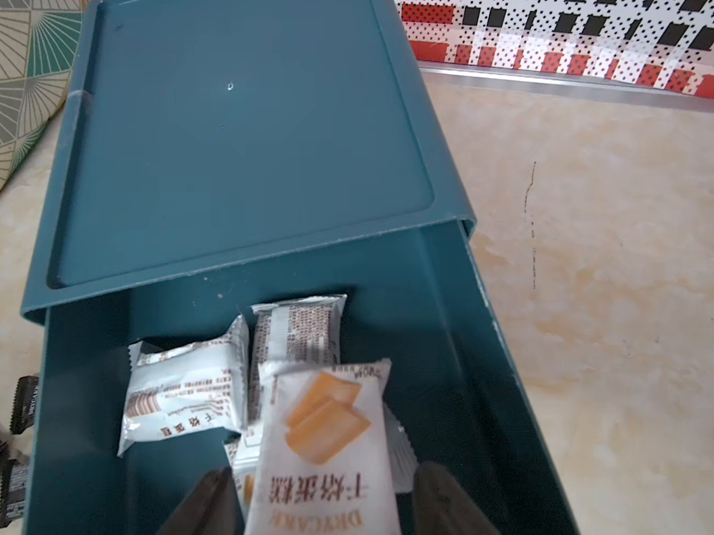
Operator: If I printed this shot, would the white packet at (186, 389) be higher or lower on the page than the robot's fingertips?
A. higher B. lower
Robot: A
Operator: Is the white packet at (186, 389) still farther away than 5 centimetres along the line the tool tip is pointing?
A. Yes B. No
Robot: A
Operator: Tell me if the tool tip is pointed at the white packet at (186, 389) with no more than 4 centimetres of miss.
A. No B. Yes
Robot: A
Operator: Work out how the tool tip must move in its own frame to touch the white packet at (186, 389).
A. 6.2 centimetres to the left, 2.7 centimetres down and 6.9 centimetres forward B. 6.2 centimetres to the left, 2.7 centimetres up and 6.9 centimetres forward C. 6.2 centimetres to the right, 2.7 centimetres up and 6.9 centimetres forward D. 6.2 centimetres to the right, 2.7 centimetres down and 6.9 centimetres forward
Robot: A
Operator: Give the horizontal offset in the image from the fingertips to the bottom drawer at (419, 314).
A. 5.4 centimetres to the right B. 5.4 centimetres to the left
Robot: A
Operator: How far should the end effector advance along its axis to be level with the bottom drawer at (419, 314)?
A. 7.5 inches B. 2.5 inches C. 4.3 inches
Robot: C
